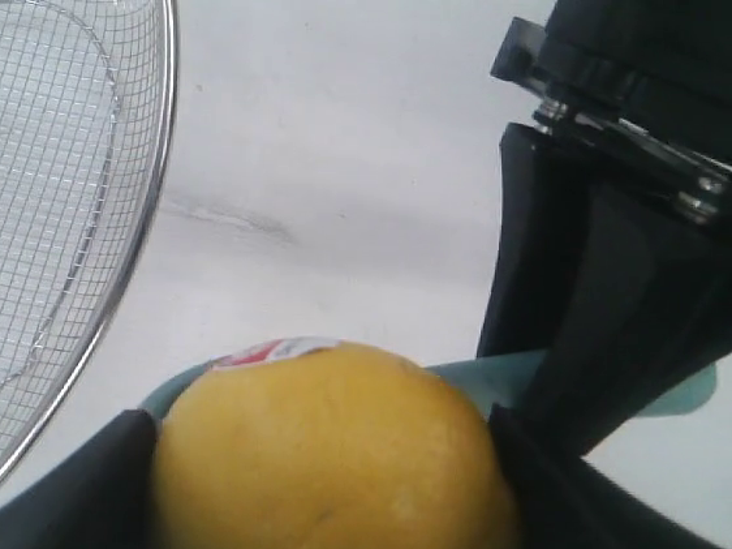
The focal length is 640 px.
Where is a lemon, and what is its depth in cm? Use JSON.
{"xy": [335, 489], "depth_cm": 8.4}
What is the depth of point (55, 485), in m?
0.089
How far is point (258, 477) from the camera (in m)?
0.087
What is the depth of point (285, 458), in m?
0.088
